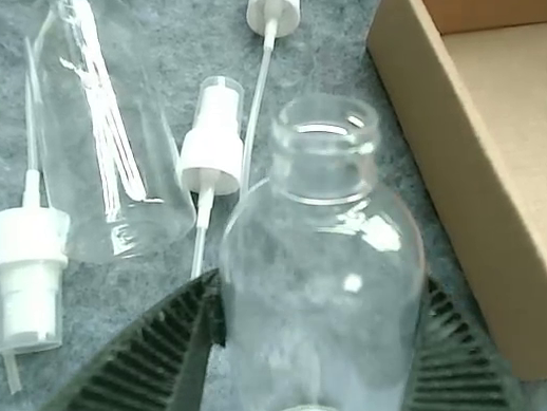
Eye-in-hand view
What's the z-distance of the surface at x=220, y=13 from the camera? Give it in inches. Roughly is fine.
It's roughly 8 in from the lens.

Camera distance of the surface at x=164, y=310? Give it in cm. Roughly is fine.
11 cm.

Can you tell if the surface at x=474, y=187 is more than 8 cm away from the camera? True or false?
True

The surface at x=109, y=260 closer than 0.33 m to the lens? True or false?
True

